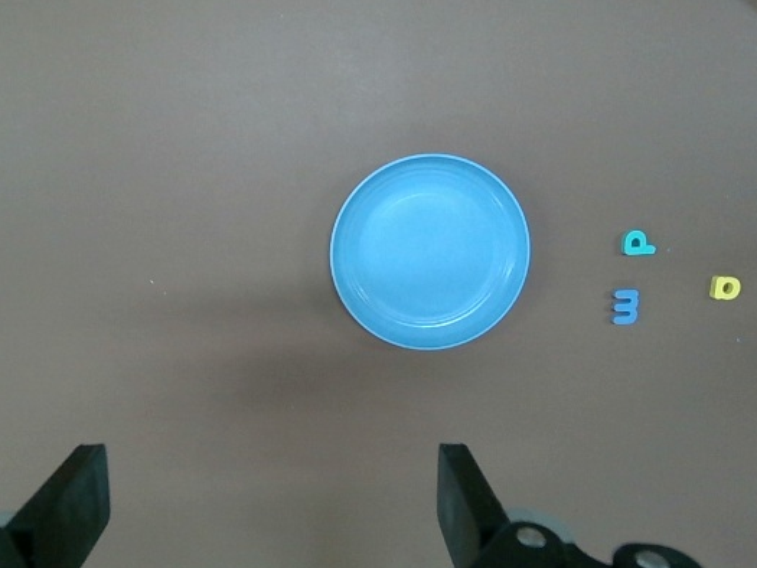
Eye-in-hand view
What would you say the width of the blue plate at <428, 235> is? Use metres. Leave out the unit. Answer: 0.195
